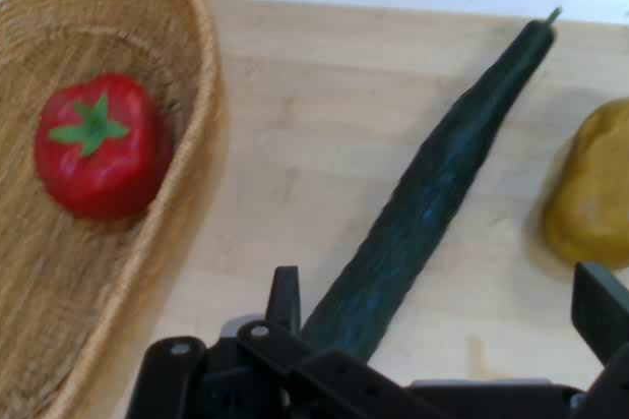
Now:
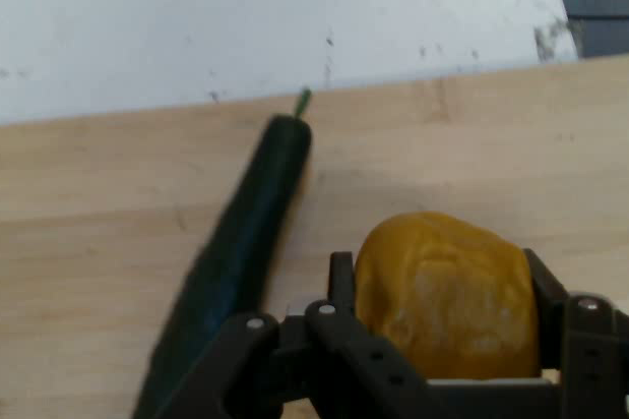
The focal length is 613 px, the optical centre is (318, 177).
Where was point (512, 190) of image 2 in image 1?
out of view
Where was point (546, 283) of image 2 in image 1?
out of view
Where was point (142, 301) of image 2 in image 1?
[405, 128]
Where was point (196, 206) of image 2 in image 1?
[452, 77]
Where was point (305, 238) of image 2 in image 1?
[524, 111]
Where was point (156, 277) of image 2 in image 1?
[417, 115]
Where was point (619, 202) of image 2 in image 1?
out of view
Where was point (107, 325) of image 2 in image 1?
[379, 138]
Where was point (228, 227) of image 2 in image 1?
[491, 79]
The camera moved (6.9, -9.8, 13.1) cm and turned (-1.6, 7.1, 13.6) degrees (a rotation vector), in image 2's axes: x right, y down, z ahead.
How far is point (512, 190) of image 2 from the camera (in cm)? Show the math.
Match in image 1: out of view, so can't triangulate
Depth by eye: about 24.6 cm
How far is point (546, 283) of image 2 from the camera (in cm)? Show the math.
Match in image 1: out of view, so can't triangulate
Depth by eye: about 15.6 cm
